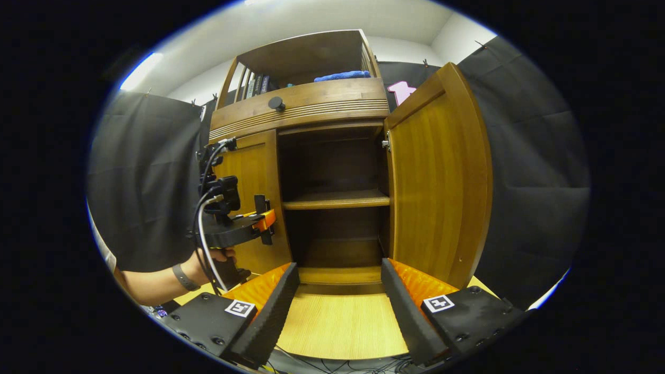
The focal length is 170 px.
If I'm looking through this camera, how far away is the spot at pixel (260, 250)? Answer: Around 46 centimetres.
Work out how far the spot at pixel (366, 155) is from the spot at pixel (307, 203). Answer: Straight line: 45 centimetres.
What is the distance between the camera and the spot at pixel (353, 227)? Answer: That's 82 centimetres.
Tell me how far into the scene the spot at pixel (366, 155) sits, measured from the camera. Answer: That's 77 centimetres.
